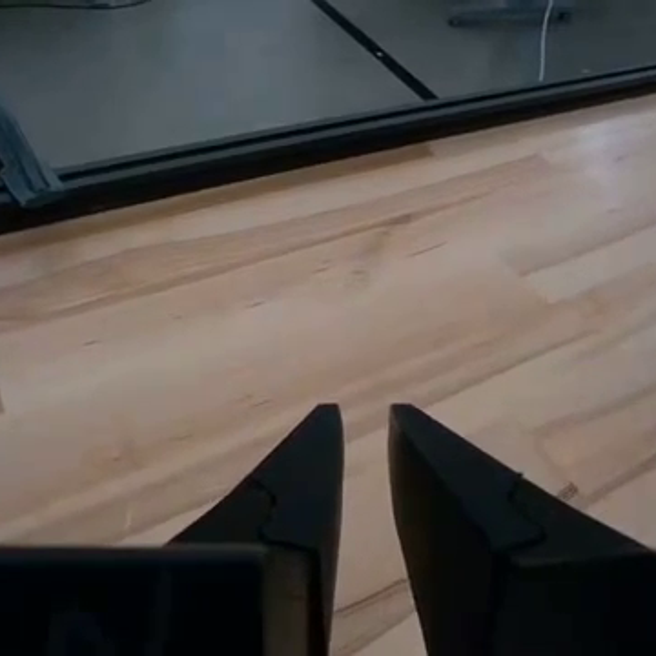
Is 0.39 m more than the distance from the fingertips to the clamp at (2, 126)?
Yes
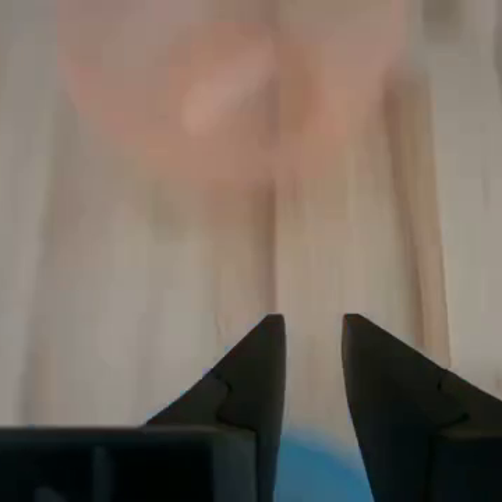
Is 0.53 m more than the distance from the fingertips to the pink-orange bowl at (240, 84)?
Yes
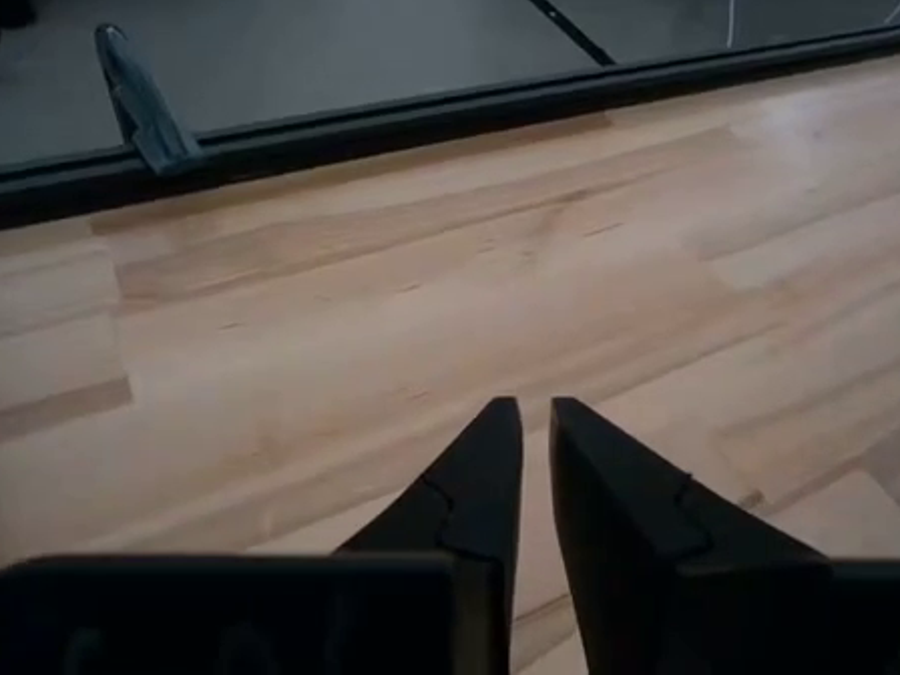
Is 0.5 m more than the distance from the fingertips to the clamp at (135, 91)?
Yes
